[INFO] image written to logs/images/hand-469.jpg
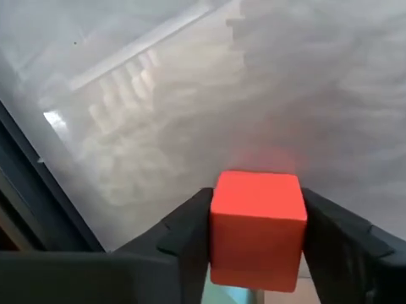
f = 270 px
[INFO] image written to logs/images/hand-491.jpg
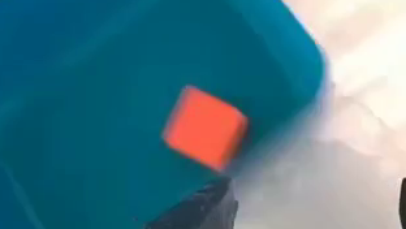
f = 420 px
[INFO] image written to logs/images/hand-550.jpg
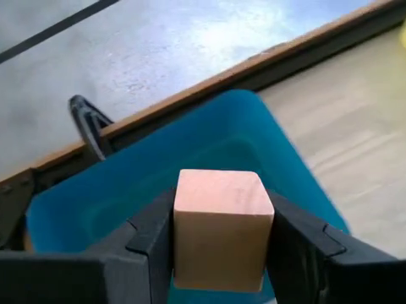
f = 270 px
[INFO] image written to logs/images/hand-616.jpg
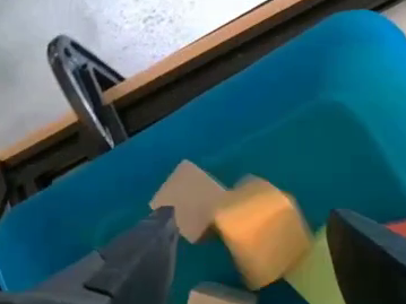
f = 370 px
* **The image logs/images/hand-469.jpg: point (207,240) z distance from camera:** 8.9 cm.
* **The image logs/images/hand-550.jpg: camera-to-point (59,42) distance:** 144.8 cm.
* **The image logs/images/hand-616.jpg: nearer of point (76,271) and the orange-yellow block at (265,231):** Point (76,271).
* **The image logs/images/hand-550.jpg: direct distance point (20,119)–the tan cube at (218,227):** 157.1 cm.
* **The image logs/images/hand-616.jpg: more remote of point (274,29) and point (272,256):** Point (274,29).
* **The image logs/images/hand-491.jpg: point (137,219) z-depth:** 24.0 cm.
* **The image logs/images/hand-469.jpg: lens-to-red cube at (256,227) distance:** 8.3 cm.
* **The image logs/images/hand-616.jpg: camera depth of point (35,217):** 16.4 cm.
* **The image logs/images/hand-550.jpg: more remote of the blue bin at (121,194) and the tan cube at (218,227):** The blue bin.
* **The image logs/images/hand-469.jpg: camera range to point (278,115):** 9.9 cm.
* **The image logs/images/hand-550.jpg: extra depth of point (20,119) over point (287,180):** 111.4 cm.
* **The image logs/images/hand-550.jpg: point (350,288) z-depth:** 5.1 cm.
